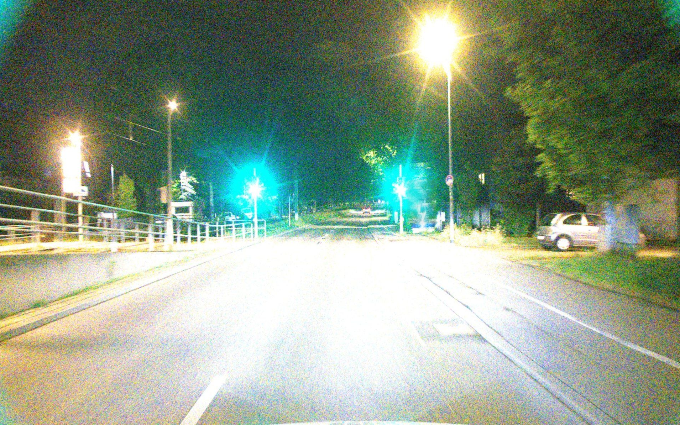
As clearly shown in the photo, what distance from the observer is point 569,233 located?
2100cm

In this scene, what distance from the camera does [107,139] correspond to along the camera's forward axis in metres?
42.1

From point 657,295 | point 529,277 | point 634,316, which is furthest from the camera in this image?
point 529,277

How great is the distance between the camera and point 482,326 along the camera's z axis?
7.64m

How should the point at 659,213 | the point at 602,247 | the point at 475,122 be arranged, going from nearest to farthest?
1. the point at 602,247
2. the point at 659,213
3. the point at 475,122

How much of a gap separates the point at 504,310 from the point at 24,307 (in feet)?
22.9

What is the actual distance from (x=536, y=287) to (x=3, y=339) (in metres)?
8.56

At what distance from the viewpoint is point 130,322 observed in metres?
7.93

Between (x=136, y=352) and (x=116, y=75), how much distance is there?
136 feet

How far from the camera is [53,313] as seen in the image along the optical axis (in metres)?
8.13

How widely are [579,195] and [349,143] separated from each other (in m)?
42.5

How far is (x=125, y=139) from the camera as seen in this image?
42192 millimetres

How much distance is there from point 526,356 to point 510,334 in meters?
0.91

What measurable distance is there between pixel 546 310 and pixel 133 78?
39314mm

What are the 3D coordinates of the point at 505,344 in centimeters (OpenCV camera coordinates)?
(191, 145, 661)

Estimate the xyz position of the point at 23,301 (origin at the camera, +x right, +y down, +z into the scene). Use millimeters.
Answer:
(-4534, 1220, 8292)

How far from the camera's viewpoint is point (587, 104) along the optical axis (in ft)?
32.7

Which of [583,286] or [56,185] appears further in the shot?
[56,185]

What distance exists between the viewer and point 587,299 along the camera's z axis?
30.0 ft

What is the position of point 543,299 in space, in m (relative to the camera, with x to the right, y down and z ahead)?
(3.31, 1.35, 9.34)

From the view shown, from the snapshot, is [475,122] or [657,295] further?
[475,122]

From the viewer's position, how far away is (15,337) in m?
6.93

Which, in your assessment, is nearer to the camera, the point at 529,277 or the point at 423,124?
the point at 529,277
